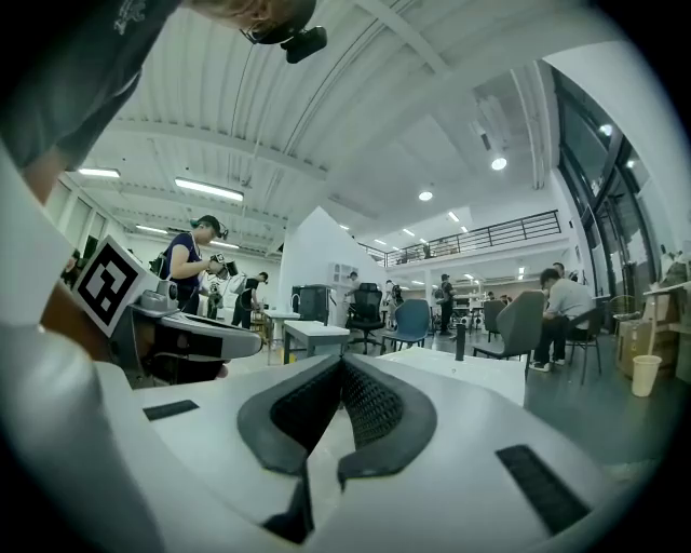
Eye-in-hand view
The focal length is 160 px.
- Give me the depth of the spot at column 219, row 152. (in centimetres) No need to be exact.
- In this image, the depth of the spot at column 219, row 152 is roughly 164 centimetres.
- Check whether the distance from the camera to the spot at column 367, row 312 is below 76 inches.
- no
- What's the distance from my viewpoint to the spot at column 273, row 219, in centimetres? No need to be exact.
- The spot at column 273, row 219 has a depth from the camera of 351 centimetres.
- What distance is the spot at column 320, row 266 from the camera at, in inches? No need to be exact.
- The estimated depth of the spot at column 320, row 266 from the camera is 157 inches.
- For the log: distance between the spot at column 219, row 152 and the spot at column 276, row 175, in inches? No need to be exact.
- The distance separating the spot at column 219, row 152 and the spot at column 276, row 175 is roughly 37 inches.
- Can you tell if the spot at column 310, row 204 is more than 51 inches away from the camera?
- yes
